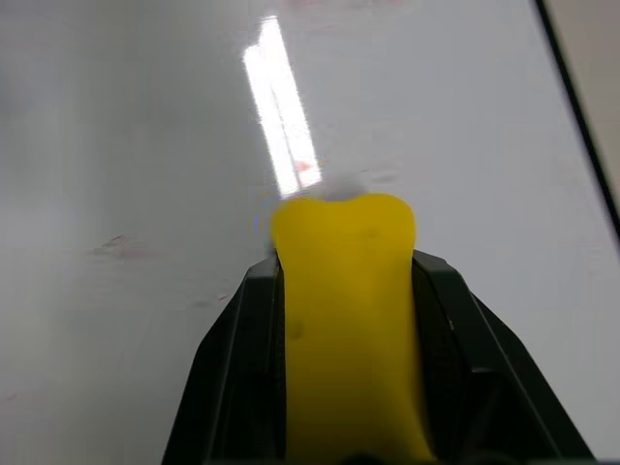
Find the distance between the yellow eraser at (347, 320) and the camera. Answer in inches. 3.1 in
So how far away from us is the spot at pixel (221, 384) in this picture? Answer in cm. 6.0 cm
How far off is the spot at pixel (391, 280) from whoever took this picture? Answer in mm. 82 mm
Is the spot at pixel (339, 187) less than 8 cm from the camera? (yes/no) No
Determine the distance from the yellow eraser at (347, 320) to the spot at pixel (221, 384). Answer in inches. 1.1 in
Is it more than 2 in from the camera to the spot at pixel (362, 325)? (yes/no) Yes
